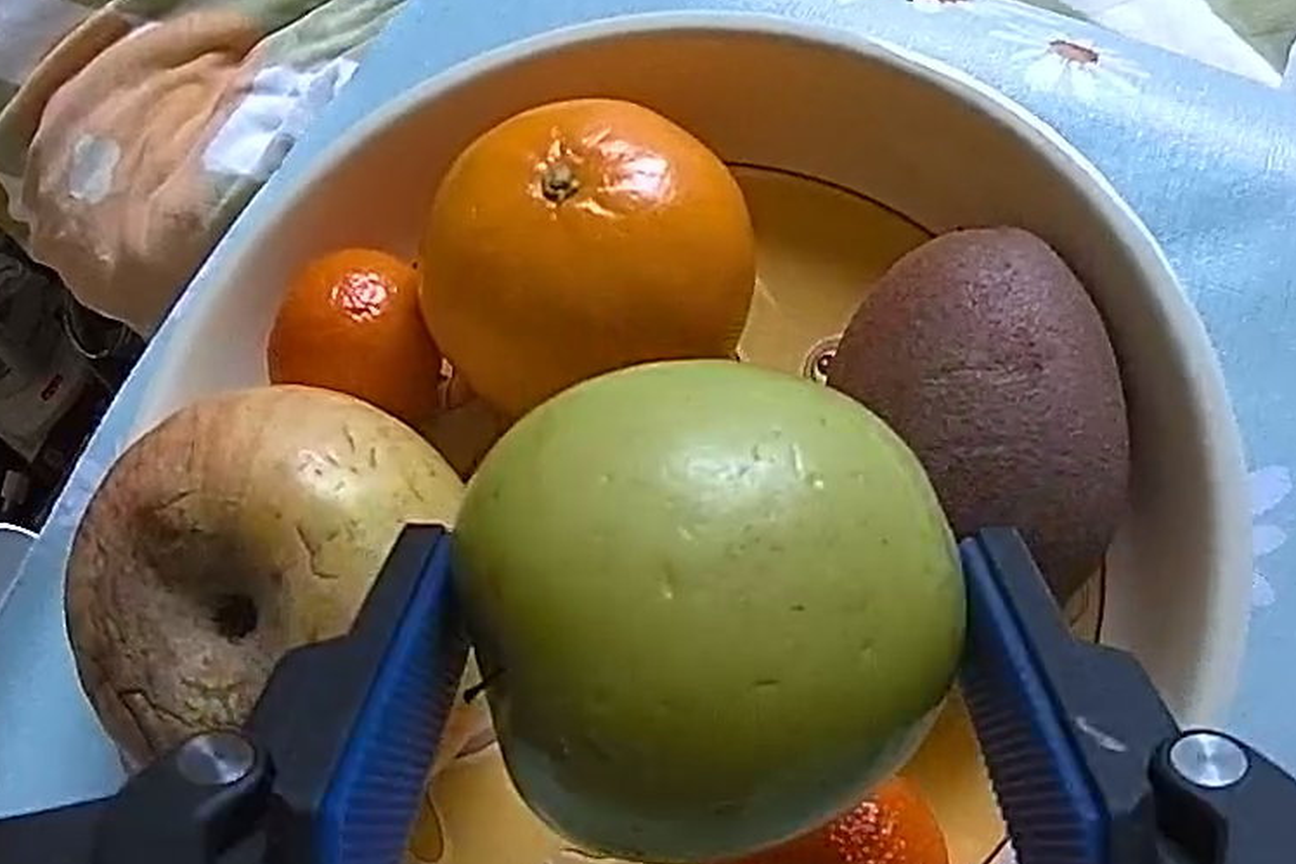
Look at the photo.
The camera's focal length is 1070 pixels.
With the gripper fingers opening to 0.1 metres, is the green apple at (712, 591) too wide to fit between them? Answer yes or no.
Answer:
no
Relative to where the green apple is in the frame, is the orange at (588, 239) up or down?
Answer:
up
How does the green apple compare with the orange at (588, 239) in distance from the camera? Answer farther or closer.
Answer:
closer
